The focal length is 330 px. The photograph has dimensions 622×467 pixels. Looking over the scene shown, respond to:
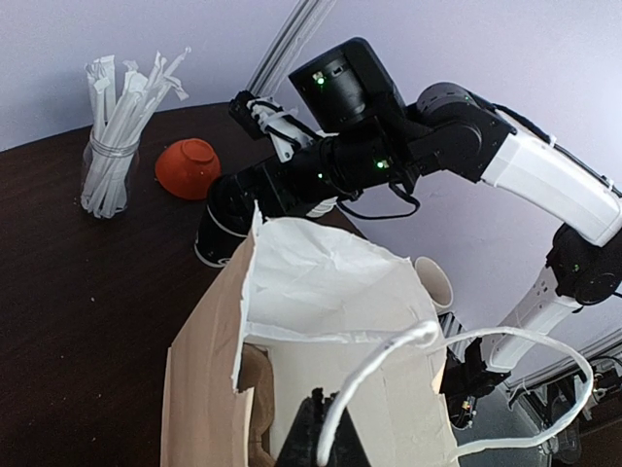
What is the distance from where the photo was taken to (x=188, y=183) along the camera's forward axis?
471 mm

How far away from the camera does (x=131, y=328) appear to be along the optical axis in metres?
0.328

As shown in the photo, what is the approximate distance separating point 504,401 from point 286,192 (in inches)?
29.29

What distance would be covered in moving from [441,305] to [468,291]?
10.50 inches

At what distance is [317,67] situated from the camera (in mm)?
216

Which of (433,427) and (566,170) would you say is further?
(566,170)

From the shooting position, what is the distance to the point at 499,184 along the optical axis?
0.243m

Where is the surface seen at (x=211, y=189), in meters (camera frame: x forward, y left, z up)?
(0.372, 0.130, 0.064)

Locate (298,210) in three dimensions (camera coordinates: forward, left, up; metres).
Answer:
(0.320, 0.021, 0.032)

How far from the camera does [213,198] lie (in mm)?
365

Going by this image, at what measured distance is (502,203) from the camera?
1.901 feet

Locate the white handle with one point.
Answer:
[362,374]

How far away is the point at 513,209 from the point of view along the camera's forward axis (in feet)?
1.873

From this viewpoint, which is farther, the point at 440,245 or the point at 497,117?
the point at 440,245

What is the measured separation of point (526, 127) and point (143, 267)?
45.2 cm

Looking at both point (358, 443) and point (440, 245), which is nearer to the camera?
point (358, 443)

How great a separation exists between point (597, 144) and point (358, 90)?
20.91 inches

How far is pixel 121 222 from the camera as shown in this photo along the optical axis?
0.393 metres
